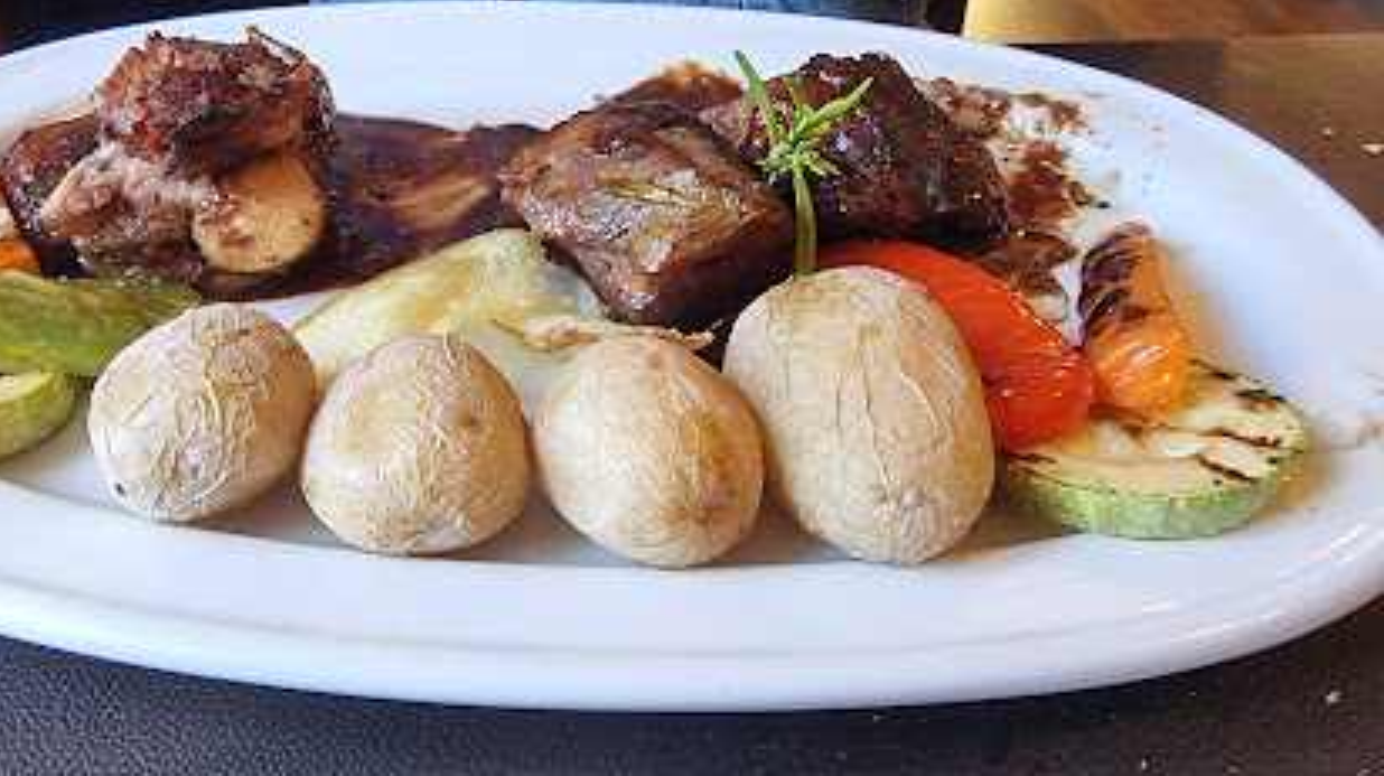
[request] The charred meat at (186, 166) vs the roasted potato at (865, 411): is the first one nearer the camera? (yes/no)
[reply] no
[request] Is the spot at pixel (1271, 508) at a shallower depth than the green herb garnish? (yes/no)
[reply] yes
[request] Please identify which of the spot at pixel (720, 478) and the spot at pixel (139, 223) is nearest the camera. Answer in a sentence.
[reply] Checking the spot at pixel (720, 478) against the spot at pixel (139, 223), the one with less depth is the spot at pixel (720, 478).
